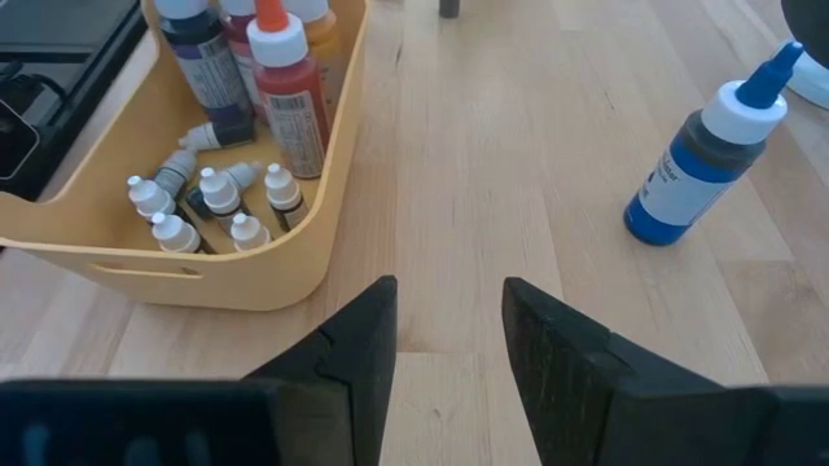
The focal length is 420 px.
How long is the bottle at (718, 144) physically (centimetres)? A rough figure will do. Approximately 11 centimetres
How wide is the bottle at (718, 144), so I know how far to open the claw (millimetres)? Approximately 34 millimetres
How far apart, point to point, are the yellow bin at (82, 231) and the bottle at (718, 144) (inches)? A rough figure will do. Approximately 12 inches
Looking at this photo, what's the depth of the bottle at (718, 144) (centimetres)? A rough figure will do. Approximately 19 centimetres
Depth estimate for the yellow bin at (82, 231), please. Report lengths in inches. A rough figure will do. Approximately 8 inches
